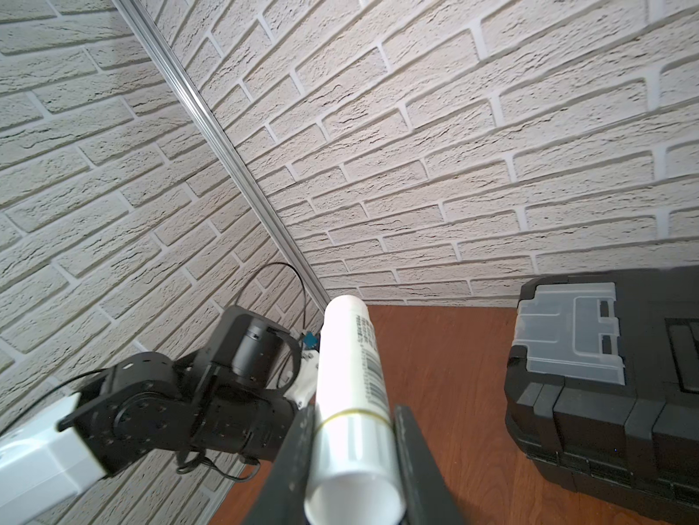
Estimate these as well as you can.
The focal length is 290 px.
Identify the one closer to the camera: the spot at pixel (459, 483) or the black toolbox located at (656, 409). The closer one is the black toolbox located at (656, 409).
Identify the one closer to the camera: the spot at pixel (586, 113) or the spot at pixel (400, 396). The closer one is the spot at pixel (586, 113).
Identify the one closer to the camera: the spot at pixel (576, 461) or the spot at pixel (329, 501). The closer one is the spot at pixel (329, 501).
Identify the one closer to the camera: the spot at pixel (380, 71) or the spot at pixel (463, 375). The closer one is the spot at pixel (380, 71).
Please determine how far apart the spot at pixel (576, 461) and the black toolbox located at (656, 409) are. Somewhere around 3.9 inches.
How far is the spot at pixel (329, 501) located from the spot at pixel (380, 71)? Approximately 21.6 inches.
